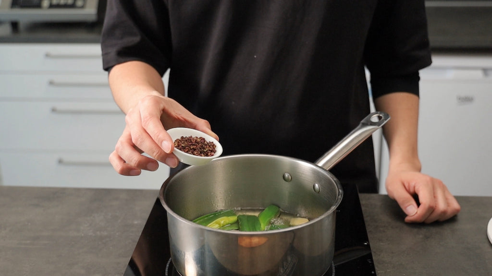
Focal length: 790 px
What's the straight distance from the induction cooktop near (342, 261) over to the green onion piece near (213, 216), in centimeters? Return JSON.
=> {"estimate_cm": 16.5}
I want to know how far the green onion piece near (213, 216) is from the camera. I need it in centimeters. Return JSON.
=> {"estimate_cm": 95.2}
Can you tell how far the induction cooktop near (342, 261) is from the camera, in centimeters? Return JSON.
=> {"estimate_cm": 89.2}
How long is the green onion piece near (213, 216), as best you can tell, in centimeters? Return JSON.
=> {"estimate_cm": 5.0}
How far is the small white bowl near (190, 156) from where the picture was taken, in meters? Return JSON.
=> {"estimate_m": 0.890}
